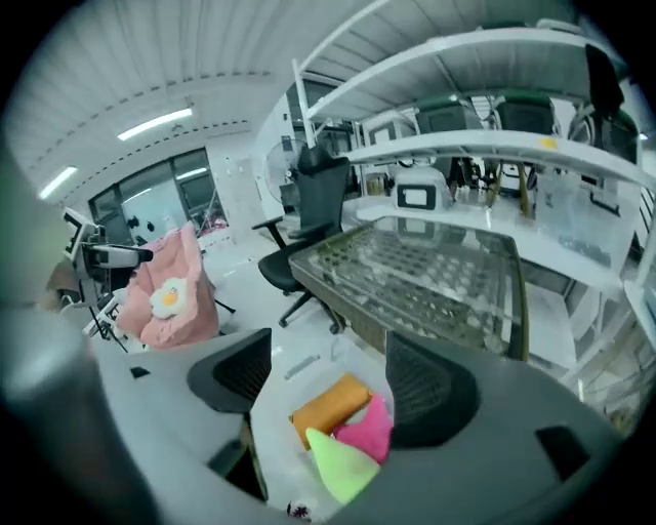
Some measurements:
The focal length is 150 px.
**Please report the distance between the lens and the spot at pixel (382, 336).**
23.7 centimetres

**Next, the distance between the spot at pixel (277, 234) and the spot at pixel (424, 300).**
106.9 centimetres

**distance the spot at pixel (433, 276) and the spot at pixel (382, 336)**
19.4 centimetres

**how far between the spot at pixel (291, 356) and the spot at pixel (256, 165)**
369.8 centimetres

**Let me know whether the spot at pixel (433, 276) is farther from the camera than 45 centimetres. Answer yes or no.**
No

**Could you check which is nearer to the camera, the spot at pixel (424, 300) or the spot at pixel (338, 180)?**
The spot at pixel (424, 300)

